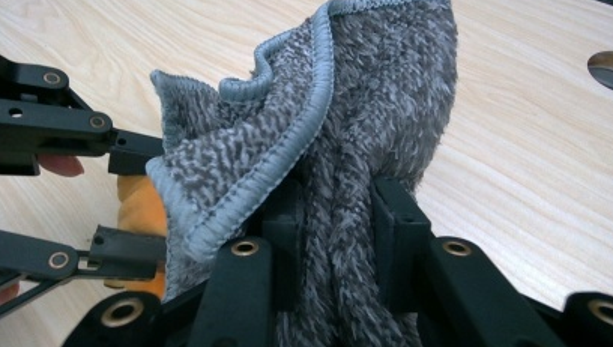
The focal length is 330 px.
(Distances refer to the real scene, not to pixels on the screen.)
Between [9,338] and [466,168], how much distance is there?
0.994ft

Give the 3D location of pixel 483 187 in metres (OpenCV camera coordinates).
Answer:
(0.120, 0.009, 0.221)

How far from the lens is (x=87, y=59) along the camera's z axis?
30.3 cm

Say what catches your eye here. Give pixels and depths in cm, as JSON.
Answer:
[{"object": "grey towel", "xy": [340, 101], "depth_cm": 9.6}]

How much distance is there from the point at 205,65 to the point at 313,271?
0.847ft

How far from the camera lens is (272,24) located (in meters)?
0.315

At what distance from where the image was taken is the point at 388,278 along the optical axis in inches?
3.02

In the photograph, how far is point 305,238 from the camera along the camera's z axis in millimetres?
85

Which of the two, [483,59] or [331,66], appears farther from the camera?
[483,59]

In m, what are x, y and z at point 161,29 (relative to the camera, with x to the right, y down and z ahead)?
(-0.143, -0.142, 0.319)

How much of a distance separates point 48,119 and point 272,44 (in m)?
0.084

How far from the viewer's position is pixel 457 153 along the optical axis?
0.769 feet

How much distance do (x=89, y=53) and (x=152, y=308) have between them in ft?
1.100

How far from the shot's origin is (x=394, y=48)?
0.325ft

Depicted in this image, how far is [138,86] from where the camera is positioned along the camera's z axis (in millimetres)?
282

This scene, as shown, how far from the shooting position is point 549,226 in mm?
206

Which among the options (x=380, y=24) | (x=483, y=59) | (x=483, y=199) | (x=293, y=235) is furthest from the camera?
(x=483, y=59)

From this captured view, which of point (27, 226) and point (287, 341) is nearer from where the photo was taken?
point (287, 341)
